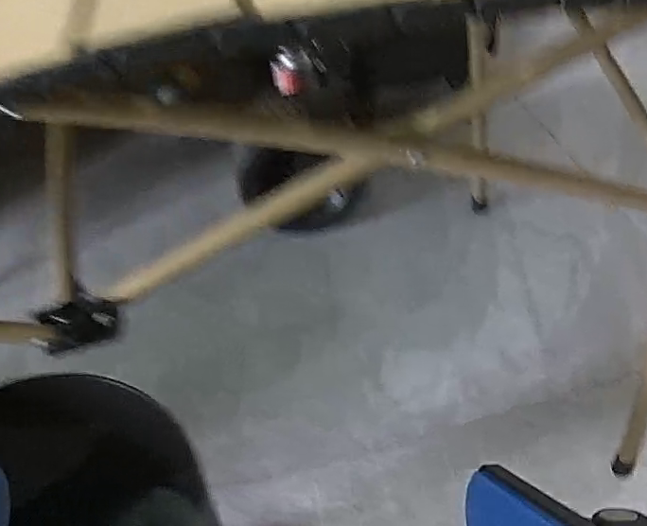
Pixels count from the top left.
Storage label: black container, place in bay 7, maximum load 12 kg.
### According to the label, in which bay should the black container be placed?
Bay 7.

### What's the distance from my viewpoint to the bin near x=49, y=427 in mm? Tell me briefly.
I'd say 431 mm.

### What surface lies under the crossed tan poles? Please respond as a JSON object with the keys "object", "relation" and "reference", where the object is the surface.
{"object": "floor", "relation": "under", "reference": "crossed tan poles"}

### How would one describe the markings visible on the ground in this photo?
The ground is mottled, with uneven lighter patches and faint lines.

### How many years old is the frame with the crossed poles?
The photo does not show its age.

